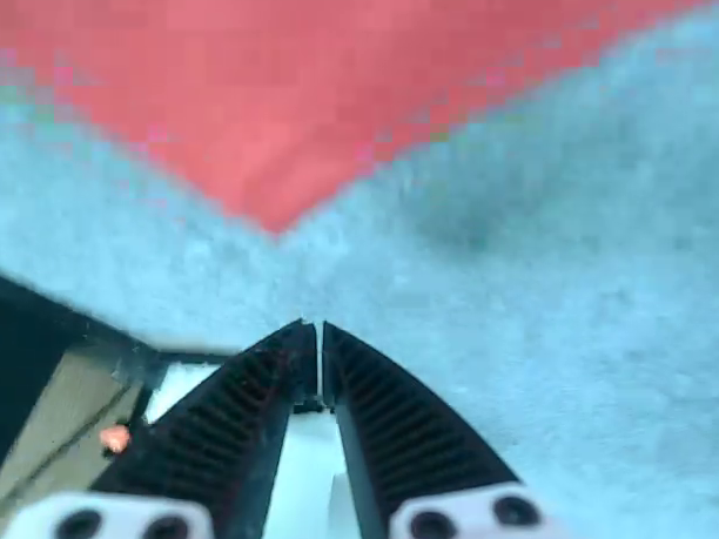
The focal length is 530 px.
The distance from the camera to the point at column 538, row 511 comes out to three inches.
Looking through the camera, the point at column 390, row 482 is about three inches away.
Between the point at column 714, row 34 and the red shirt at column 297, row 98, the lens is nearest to the point at column 714, row 34.
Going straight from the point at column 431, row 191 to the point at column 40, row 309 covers seven inches.
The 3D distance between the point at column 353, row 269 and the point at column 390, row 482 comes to three inches.
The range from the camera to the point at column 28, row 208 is six inches.
